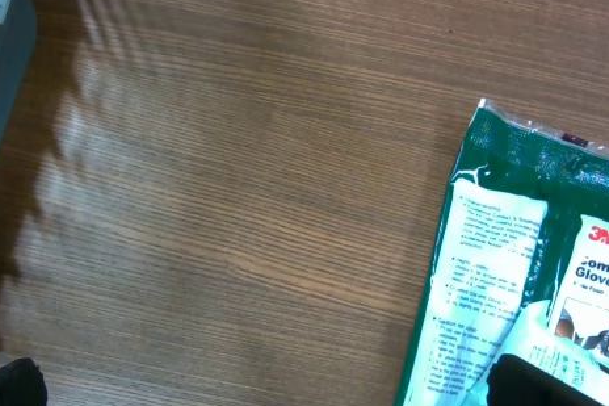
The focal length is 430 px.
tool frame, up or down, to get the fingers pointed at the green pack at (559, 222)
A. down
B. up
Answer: A
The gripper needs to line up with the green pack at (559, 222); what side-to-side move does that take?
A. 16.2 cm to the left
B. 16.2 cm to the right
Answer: B
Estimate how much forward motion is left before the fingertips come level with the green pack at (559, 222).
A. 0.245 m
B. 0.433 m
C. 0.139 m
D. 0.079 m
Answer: C
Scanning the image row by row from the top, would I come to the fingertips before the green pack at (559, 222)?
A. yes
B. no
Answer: B
